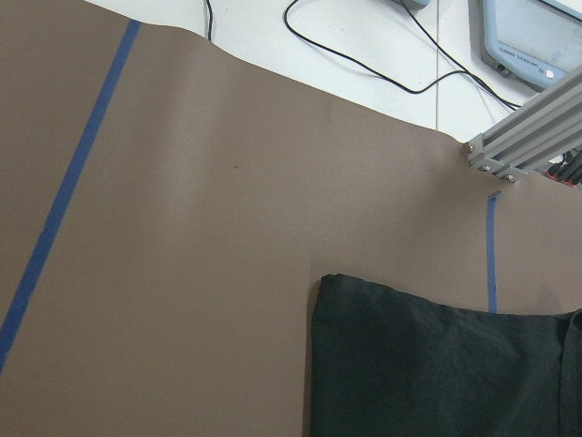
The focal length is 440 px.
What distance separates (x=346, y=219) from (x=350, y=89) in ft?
0.908

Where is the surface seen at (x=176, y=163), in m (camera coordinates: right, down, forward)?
(-0.096, -0.046, 0.367)

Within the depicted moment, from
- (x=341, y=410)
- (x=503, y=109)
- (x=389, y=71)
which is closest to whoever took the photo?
(x=341, y=410)

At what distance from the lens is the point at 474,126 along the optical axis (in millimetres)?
675

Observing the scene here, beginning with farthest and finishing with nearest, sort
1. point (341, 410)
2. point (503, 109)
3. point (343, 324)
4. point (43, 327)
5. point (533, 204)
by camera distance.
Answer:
1. point (503, 109)
2. point (533, 204)
3. point (343, 324)
4. point (341, 410)
5. point (43, 327)

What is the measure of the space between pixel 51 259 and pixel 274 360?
7.07 inches

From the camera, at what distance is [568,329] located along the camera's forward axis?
0.448 meters

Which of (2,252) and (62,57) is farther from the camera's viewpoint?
(62,57)

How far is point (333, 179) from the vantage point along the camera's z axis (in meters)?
0.418

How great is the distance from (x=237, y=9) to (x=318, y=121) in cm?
26.3

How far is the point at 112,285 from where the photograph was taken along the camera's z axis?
1.037 feet

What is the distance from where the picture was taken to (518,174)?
0.480m

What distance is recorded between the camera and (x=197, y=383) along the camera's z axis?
313mm

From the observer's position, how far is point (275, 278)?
1.188 ft

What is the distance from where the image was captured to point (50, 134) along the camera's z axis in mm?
339

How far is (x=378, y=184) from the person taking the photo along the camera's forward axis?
43.5cm

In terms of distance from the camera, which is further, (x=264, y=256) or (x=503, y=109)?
(x=503, y=109)

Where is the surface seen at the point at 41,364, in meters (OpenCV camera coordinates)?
(-0.164, 0.096, 0.284)

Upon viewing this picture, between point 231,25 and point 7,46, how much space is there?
0.297m

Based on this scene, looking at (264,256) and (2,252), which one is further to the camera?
(264,256)

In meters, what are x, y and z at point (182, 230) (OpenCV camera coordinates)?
(-0.087, 0.009, 0.349)

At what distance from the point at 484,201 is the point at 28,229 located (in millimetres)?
432

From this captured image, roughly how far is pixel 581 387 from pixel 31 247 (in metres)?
0.509
